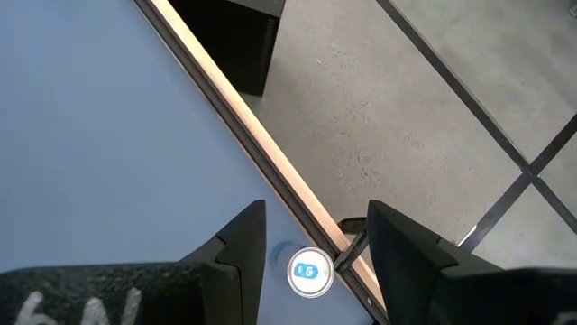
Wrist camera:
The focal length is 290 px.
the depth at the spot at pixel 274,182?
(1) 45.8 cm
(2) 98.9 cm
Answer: 1
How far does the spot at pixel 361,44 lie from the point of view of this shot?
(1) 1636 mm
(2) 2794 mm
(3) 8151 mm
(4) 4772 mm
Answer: 1
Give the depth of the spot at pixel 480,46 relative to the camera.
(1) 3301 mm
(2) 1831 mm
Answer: 2
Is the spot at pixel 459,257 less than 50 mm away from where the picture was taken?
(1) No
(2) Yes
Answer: 1
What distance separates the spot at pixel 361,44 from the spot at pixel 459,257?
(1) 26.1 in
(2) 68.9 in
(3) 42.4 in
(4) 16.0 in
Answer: 2
